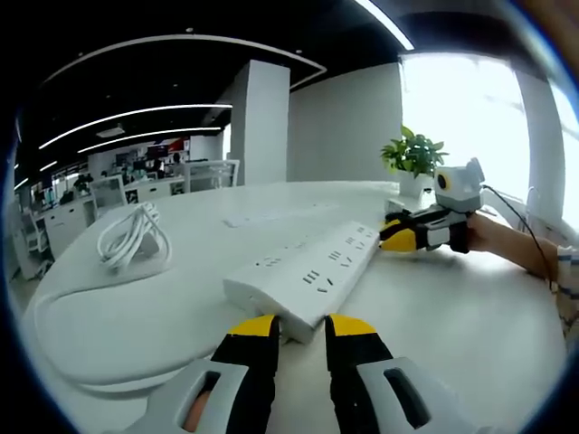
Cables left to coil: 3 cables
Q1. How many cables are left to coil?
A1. 3 cables

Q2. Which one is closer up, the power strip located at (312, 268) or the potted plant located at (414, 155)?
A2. The power strip is closer to the camera.

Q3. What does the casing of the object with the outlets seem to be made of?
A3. It seems to be made of white plastic.

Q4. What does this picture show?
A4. A wide-angle view of an office shows two grippers with yellow tips at either end of a white power strip on a white table, with a coiled cable and a potted plant nearby.

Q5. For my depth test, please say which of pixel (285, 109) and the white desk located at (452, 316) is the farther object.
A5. Pixel (285, 109) is further.

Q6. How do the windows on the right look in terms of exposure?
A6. Overexposed and bright white

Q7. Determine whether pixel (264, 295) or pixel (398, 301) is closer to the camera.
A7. Going with pixel (264, 295).

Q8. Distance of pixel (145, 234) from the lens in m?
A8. It's about 0.203 m away.

